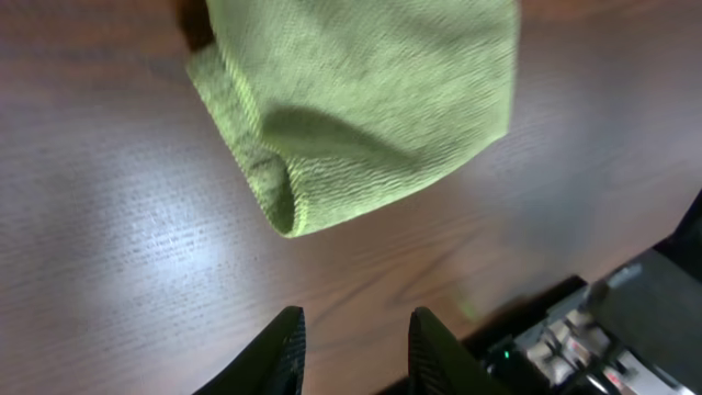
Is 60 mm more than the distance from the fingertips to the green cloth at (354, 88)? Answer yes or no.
No
